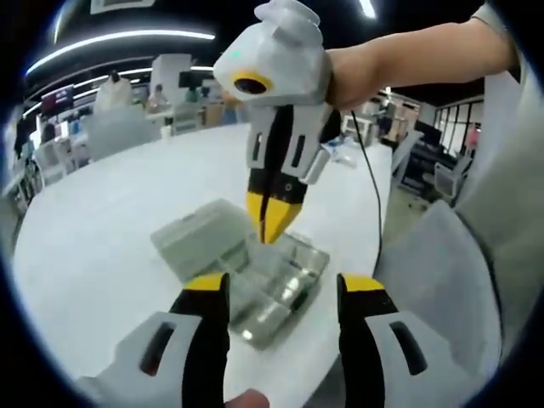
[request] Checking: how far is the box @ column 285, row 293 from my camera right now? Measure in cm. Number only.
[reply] 23.2
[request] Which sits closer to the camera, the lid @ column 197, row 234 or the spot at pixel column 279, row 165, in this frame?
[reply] spot at pixel column 279, row 165
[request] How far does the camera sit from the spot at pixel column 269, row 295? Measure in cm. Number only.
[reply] 22.6
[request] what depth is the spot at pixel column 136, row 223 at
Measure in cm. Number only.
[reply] 29.7
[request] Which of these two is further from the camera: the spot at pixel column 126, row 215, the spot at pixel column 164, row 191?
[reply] spot at pixel column 164, row 191
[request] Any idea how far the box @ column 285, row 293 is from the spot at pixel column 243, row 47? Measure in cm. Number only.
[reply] 27.8
